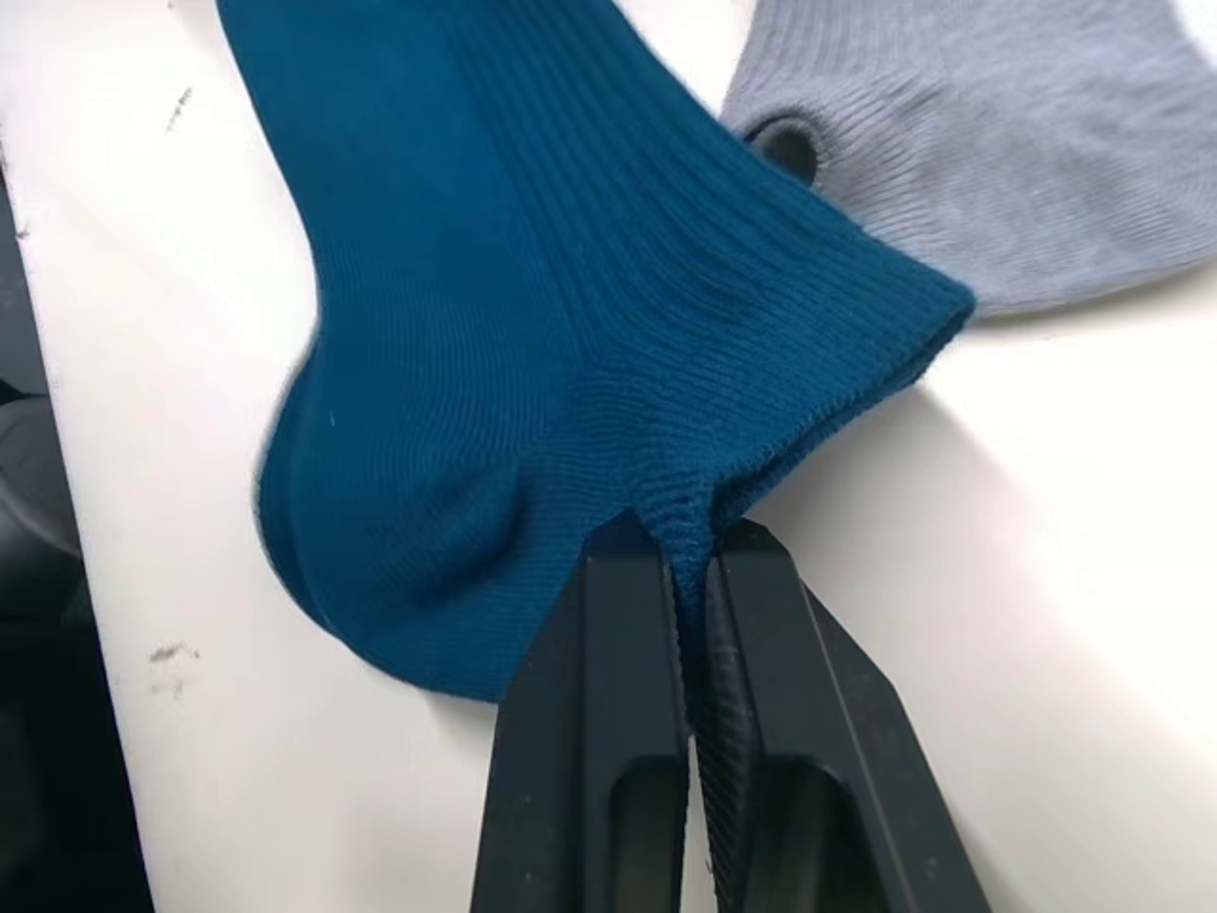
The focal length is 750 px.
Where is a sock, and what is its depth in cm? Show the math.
Position in the image: (594, 314)
Opposite edges: (270, 560), (665, 71)
Size in pixels = √((665 - 270)² + (560 - 71)²) = 629 px
Actual size ≈ 10.9 cm
Depth = focal length · actual size / size in pixels = 750 · 10.9 / 629 = 13.0 cm
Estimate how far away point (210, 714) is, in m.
0.116
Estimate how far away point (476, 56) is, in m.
0.156
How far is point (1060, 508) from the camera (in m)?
0.108
